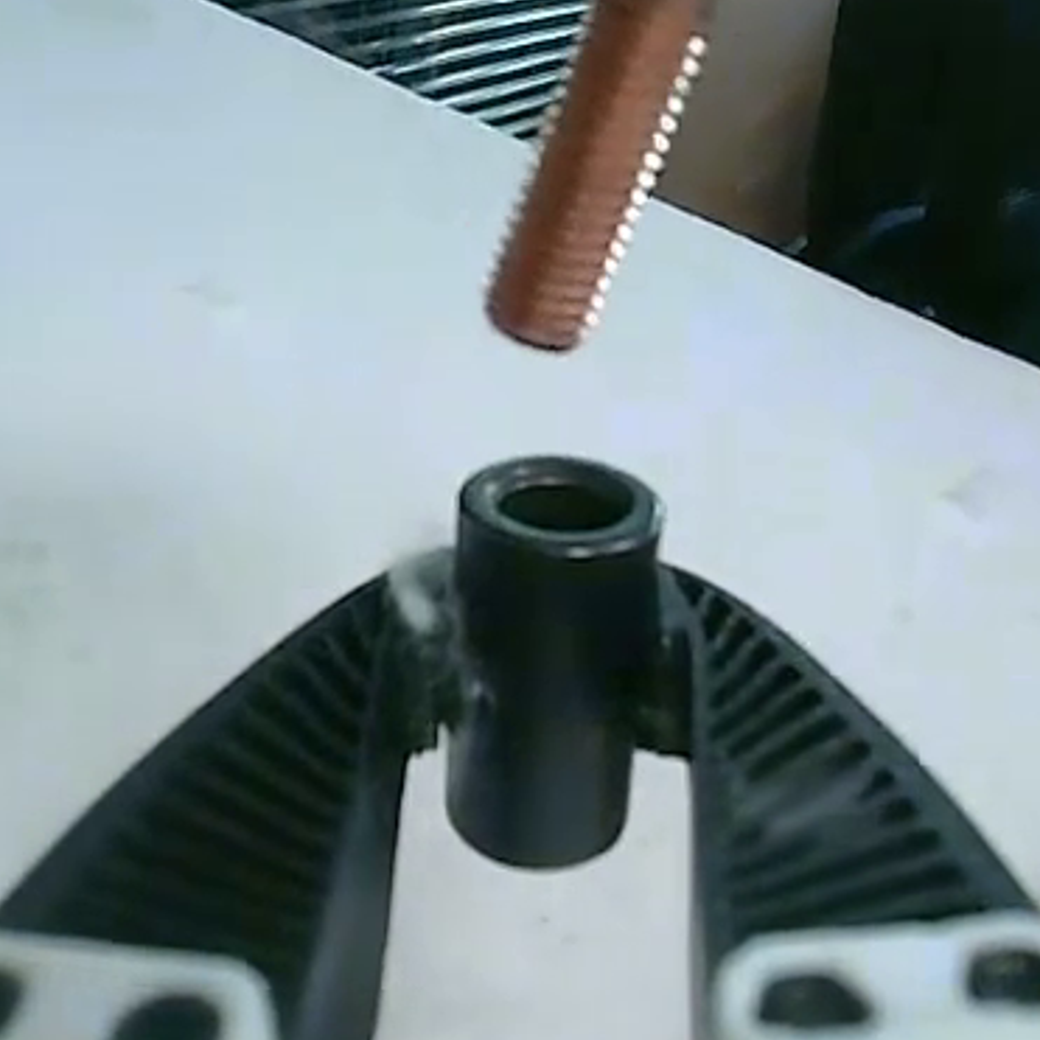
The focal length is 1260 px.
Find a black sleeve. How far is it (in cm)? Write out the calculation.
Pixel: (559, 719)
Edges: (548, 867), (561, 458)
Apparent span = sqrt((561 - 548)**2 + (867 - 458)**2) = 409 px
Real span ~ 4.1 cm
Distance from the camera = focal length * real span / apparent span = 1260 * 4.1 / 409 = 12.6 cm
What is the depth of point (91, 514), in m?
0.311
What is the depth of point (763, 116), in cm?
130.0
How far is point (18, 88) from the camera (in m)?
0.515
